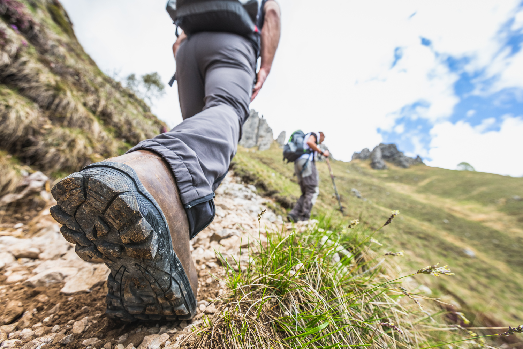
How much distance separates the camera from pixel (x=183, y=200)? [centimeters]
35.2 centimeters.

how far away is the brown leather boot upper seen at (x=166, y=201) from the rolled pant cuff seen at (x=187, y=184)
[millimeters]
45 millimeters.

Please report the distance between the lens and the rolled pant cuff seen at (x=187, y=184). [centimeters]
35.7 centimeters.

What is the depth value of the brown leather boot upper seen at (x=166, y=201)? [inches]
12.7 inches.

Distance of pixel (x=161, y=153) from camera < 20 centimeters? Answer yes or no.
No.

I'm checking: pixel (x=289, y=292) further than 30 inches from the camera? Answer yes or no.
No.

